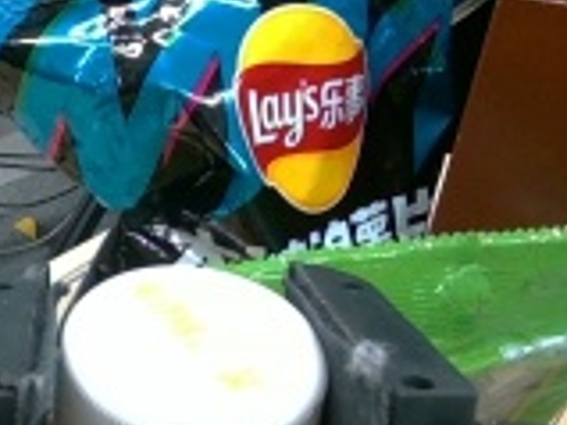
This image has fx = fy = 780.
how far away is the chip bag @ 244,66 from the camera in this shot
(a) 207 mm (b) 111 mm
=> a
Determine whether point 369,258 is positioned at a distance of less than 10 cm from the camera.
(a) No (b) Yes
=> a
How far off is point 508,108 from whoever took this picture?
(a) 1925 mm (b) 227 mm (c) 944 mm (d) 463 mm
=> b
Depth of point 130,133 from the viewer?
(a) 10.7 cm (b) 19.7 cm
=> b
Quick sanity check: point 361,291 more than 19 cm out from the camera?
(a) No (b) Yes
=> a
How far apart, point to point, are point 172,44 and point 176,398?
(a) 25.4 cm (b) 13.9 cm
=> b
